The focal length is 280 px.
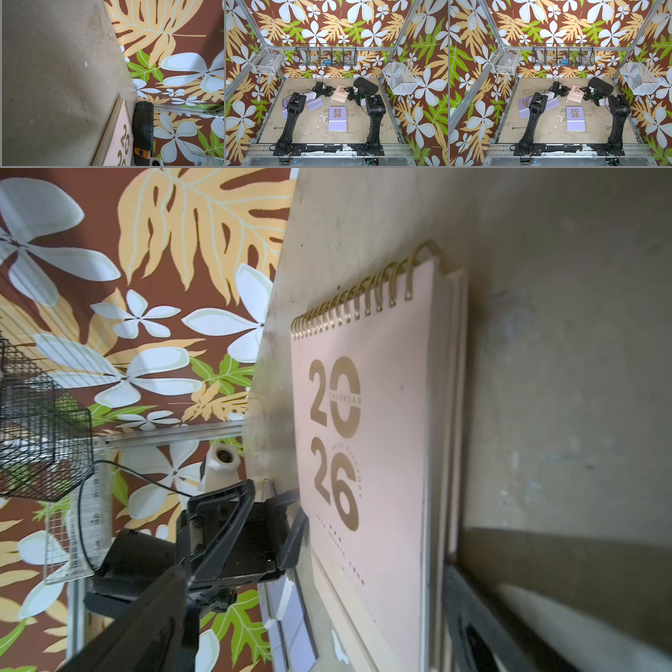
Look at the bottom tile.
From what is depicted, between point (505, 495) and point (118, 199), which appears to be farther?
point (118, 199)

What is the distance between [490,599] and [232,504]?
204 millimetres

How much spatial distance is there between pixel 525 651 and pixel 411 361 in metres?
0.074

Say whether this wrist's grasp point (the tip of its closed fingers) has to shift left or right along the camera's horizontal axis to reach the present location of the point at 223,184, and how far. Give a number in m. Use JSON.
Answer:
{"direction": "left", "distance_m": 0.090}

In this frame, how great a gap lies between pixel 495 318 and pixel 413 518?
0.066m

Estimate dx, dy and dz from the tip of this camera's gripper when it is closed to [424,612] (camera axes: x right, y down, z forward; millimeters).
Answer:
(40, 15, 11)

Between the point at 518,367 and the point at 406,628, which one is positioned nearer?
the point at 518,367

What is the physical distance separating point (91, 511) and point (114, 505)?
0.166 meters

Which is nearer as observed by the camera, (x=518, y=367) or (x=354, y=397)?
(x=518, y=367)

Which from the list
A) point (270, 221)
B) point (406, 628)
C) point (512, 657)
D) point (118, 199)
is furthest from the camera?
point (270, 221)

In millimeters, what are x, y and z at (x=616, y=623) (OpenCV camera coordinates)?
(61, 42, 67)

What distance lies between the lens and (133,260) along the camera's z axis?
278 millimetres

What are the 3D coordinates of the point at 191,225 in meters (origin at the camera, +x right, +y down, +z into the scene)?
(-0.140, -0.175, 0.260)

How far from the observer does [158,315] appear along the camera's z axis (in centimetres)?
35.8

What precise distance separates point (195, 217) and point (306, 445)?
9.06 inches

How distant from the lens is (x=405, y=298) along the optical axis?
9.6 centimetres

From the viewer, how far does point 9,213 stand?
0.682 feet

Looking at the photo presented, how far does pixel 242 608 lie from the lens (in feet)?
2.389

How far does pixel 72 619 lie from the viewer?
22.61 inches

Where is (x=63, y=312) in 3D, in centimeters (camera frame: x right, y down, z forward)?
(-32.7, -12.1, 31.0)

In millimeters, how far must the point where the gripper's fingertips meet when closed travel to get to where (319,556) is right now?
130

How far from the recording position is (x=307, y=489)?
21.7 centimetres

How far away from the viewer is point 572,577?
7.4 centimetres

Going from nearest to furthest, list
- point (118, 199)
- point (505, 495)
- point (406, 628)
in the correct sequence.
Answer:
1. point (505, 495)
2. point (406, 628)
3. point (118, 199)

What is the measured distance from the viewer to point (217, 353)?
0.479m

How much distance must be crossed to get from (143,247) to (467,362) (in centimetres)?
32.6

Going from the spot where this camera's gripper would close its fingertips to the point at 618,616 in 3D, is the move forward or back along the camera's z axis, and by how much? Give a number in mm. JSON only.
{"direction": "back", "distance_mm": 28}
